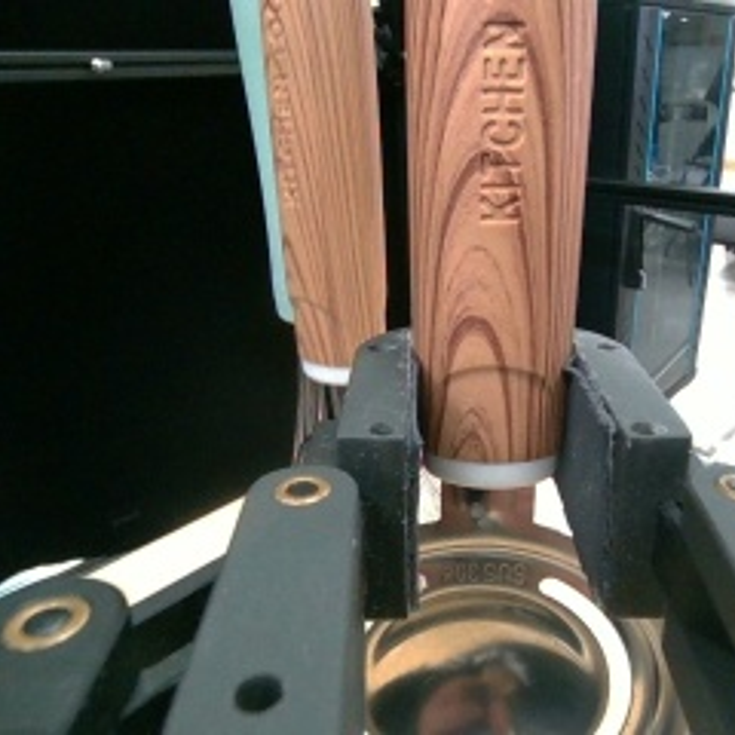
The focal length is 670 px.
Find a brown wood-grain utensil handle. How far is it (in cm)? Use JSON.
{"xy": [497, 231], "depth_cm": 8.9}
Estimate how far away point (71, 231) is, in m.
0.999
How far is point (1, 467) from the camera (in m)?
1.014
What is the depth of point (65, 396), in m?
1.056
